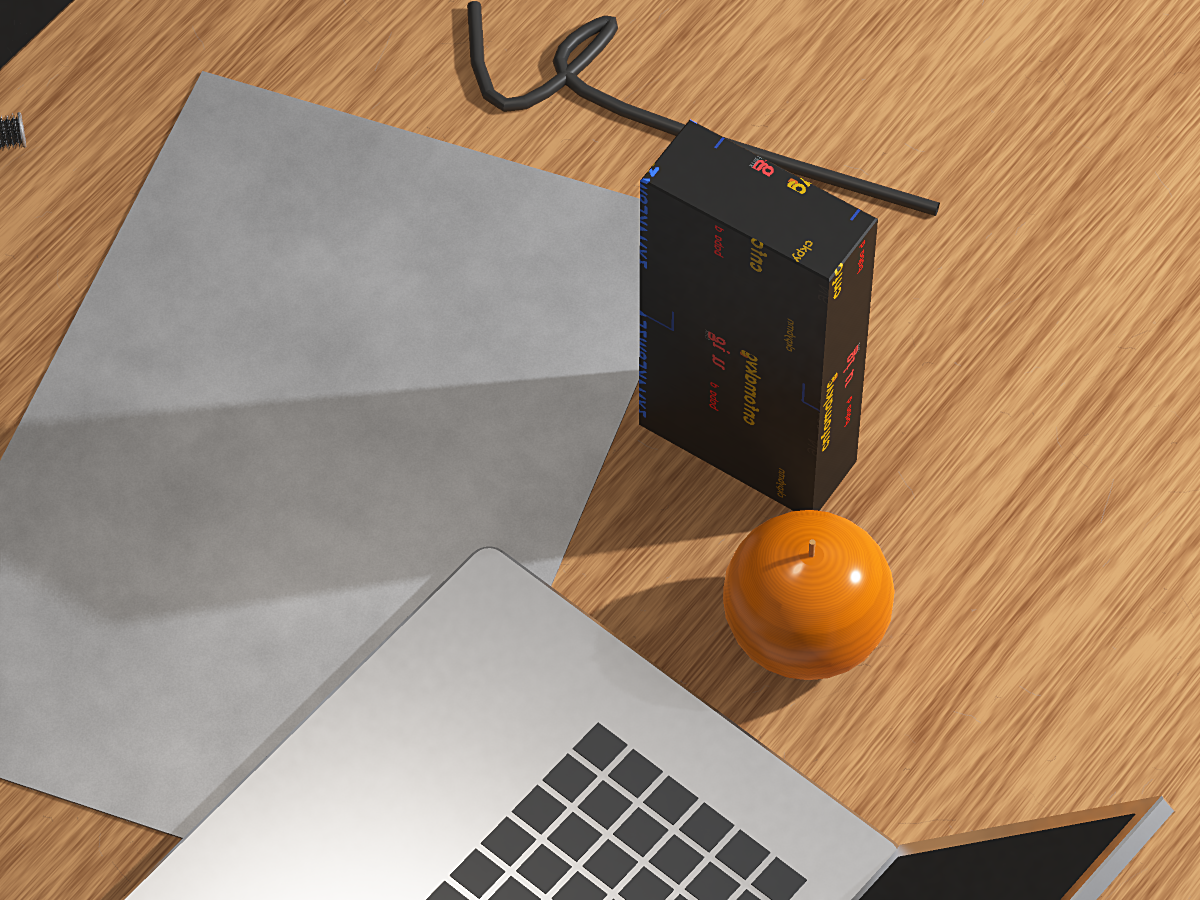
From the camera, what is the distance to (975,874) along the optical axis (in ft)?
5.143

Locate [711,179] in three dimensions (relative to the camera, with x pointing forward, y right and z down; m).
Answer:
(1.643, 0.044, -0.108)

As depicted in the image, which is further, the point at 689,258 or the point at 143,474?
the point at 143,474

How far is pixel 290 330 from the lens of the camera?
182.3 cm

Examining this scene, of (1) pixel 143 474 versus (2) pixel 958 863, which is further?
(1) pixel 143 474

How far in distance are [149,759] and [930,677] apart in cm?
32.7

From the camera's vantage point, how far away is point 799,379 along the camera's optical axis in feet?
5.535

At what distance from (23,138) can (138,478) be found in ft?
0.593

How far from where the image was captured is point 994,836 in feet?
5.222

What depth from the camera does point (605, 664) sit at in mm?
1719

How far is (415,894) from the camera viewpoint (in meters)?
1.663

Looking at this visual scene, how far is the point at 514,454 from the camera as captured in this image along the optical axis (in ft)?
5.868

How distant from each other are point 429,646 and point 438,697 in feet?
0.081

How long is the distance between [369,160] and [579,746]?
32.2cm

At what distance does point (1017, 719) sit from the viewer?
171.9cm

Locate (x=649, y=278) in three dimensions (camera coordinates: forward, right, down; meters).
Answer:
(1.697, 0.020, -0.070)

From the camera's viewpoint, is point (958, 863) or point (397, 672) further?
point (397, 672)

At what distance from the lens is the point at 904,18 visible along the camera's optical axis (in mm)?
1916

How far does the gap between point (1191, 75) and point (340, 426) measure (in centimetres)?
42.9

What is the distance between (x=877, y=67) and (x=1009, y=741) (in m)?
0.353

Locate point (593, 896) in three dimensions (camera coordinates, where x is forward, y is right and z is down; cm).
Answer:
(166.1, -0.3, 17.9)
